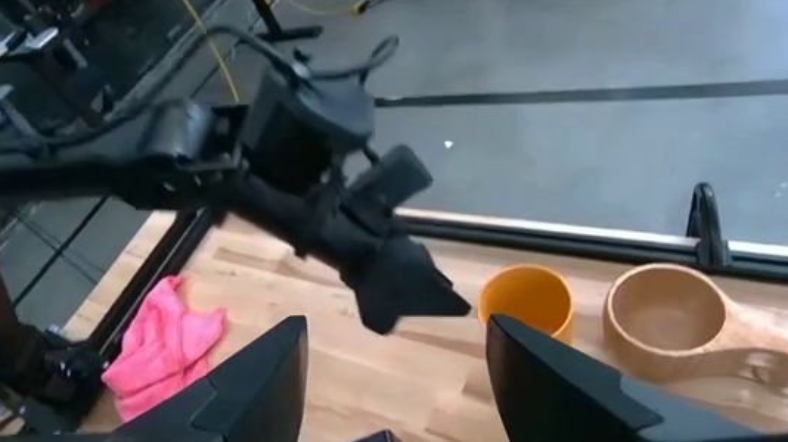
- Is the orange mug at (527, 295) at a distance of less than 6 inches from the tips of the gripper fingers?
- no
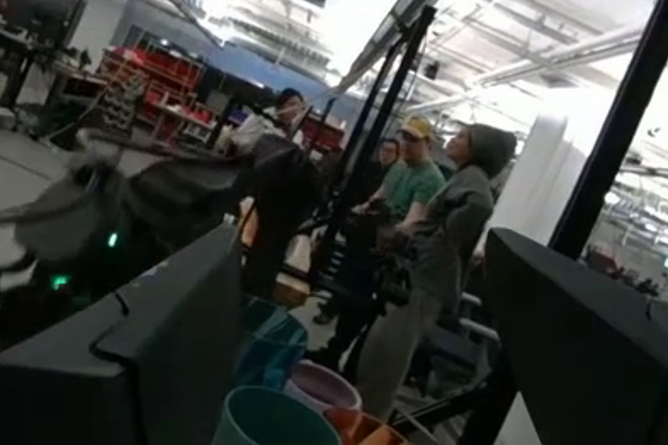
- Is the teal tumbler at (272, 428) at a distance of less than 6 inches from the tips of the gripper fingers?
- no
